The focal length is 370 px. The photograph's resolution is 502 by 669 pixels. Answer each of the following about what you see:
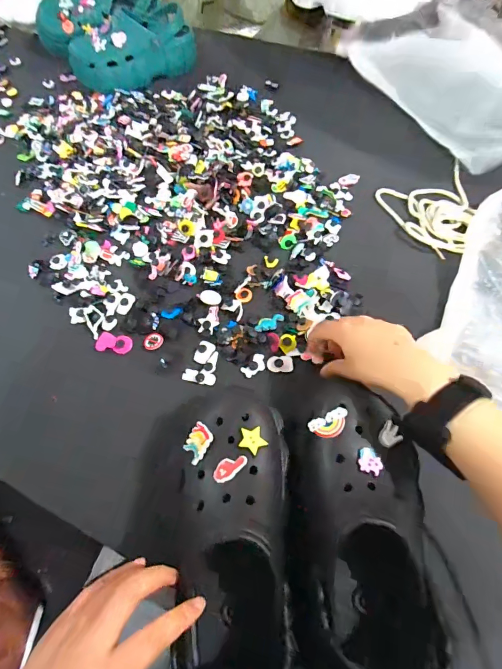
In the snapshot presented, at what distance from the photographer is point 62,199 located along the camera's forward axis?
0.587m

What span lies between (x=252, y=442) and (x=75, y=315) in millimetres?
317

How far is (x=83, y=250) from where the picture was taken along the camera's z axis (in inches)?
21.33

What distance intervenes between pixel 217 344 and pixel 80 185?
0.381 m

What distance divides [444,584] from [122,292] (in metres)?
0.500

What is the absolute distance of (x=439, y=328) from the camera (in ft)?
1.587

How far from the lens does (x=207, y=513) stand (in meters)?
0.312

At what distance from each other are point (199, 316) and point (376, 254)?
0.277 m

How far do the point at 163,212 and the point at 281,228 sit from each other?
0.638 feet

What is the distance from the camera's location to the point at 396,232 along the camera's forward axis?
0.563m

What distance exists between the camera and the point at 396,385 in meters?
0.336

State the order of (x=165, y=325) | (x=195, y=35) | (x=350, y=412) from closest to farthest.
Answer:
1. (x=350, y=412)
2. (x=165, y=325)
3. (x=195, y=35)

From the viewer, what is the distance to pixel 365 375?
368mm

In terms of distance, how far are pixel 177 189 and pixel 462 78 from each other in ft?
1.496

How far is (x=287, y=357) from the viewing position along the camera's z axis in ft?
1.525

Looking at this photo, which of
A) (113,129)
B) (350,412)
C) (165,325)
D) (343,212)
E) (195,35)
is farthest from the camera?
(195,35)

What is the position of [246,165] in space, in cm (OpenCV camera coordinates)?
(-0.8, -29.2, 62.4)

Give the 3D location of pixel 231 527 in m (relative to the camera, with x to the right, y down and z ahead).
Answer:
(-0.016, 0.154, 0.300)

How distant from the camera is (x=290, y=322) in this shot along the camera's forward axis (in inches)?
19.22

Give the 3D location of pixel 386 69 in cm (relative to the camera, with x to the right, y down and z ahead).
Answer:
(21.9, -43.2, 59.0)

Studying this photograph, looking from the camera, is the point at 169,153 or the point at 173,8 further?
the point at 173,8

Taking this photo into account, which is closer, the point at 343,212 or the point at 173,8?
the point at 343,212

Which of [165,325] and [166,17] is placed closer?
[165,325]
